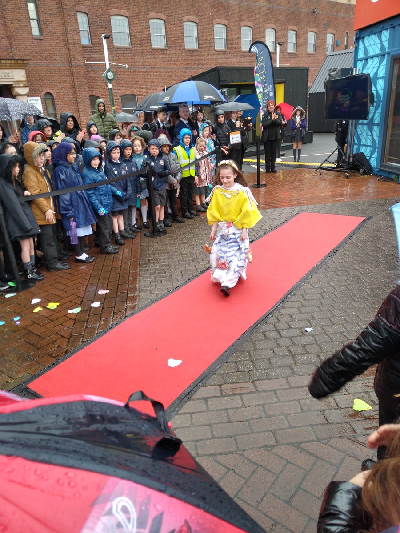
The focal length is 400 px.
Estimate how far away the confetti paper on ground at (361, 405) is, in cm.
324.4
